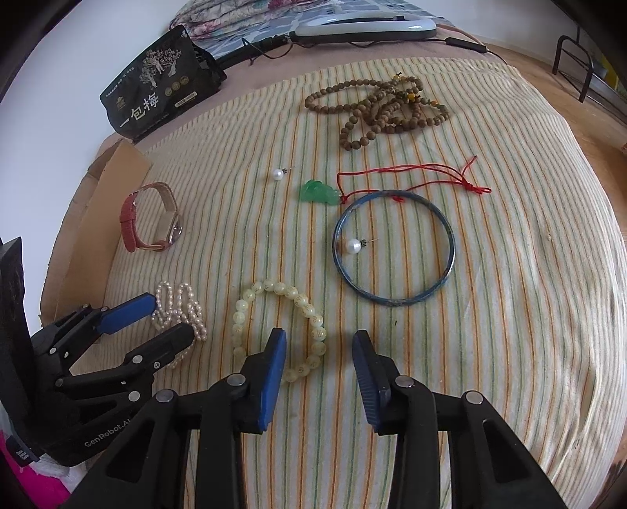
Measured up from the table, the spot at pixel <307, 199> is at 0.000 m.
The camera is 0.126 m above the table.
